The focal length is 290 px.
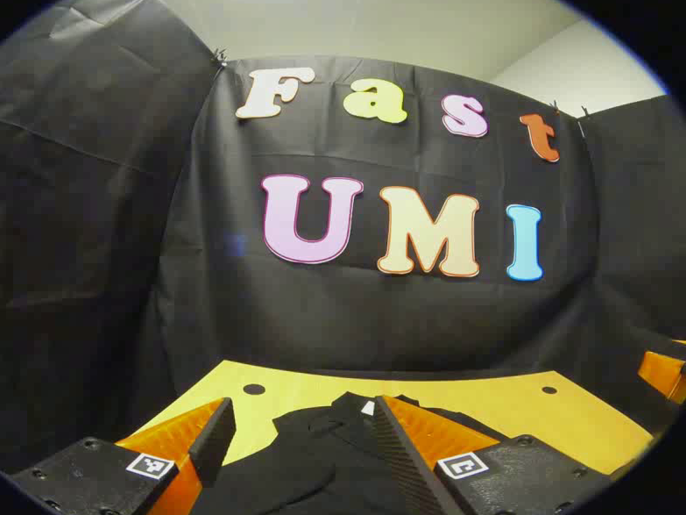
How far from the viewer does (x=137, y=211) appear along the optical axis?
616mm

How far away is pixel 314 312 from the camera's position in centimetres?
78.6

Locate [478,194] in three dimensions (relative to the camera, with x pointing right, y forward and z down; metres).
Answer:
(0.469, 0.848, -0.244)

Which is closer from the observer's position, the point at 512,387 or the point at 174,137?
the point at 512,387

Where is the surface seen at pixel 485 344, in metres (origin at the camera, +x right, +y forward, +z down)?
(0.489, 0.803, 0.319)

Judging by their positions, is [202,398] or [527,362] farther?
[527,362]

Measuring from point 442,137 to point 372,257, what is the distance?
1.811 feet

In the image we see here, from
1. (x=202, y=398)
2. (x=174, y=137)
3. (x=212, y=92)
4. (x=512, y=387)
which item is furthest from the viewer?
(x=212, y=92)

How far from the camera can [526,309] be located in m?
0.820

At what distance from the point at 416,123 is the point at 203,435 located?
3.427ft

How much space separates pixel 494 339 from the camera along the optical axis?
80.6cm

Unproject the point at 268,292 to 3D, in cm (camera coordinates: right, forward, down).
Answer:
(-21.6, 78.1, 11.6)

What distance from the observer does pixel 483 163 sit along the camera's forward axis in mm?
860

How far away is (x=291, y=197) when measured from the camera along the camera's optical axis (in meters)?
0.807

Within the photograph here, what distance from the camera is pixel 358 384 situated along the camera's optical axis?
1.941 feet

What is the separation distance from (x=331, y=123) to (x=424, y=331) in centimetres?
81.4

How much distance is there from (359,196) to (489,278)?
515 mm

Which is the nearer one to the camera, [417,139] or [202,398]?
[202,398]

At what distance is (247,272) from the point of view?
782 millimetres

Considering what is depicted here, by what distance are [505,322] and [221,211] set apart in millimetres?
1027

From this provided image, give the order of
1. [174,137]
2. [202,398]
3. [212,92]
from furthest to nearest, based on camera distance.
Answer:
[212,92] > [174,137] > [202,398]

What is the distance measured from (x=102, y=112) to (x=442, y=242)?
104.6 cm

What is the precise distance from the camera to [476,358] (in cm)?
79.8
